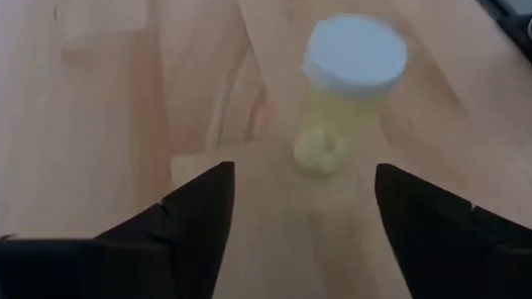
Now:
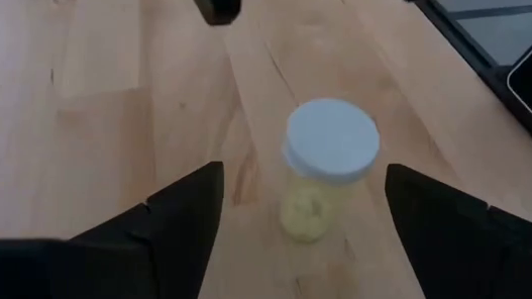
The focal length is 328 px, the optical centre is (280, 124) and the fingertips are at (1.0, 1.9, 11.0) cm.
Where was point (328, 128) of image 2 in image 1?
[353, 43]
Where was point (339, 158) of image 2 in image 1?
[365, 70]
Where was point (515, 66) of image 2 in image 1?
out of view
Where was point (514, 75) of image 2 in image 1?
out of view
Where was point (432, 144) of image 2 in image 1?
[451, 93]
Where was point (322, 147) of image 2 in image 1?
[347, 60]
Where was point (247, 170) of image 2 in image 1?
[259, 110]
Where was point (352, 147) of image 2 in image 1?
[377, 59]
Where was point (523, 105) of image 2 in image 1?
out of view
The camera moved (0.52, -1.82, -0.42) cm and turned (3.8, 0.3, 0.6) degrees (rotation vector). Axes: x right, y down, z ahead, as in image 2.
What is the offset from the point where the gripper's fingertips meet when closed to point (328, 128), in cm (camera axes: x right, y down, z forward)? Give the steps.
In image 1: (353, 43)
Lens distortion: small
Without the rotation = (353, 43) rotated by (-3.8, -0.3, -0.6) degrees = (349, 65)
Disparity in y = 65 - 128 = -63 px
Pixels from centre = 65 - 124 = -59 px
Depth = (focal length * move down - pixels from centre * move ahead) / disparity = (328 * (-1.82) - (-59) * (-0.42)) / (-63) = (-596.96 - 24.78) / (-63) = -621.74 / (-63) = 9.9 cm
Right of the camera = (x - centre x) * depth / focal length = (328 - 280) * 9.9 / 328 = 1.4 cm
Down from the camera = (y - centre y) * depth / focal length = (128 - 124) * 9.9 / 328 = 0.1 cm
Offset = (right, down, depth) - fingertips = (1.4, 0.1, 9.9) - (1.0, 1.9, 11.0) = (0.4, -1.8, -1.1) cm
Would the fingertips close on that exact spot? no
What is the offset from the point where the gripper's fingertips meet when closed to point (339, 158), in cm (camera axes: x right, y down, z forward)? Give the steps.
In image 1: (365, 70)
Lens distortion: small
Without the rotation = (365, 70) rotated by (-3.8, -0.3, -0.6) degrees = (362, 91)
Disparity in y = 91 - 158 = -67 px
Pixels from centre = 91 - 124 = -33 px
Depth = (focal length * move down - pixels from centre * move ahead) / disparity = (328 * (-1.82) - (-33) * (-0.42)) / (-67) = (-596.96 - 13.86) / (-67) = -610.82 / (-67) = 9.1 cm
Right of the camera = (x - centre x) * depth / focal length = (339 - 280) * 9.1 / 328 = 1.6 cm
Down from the camera = (y - centre y) * depth / focal length = (158 - 124) * 9.1 / 328 = 0.9 cm
Offset = (right, down, depth) - fingertips = (1.6, 0.9, 9.1) - (1.0, 1.9, 11.0) = (0.6, -1.0, -1.9) cm
Would the fingertips close on that exact spot? maybe
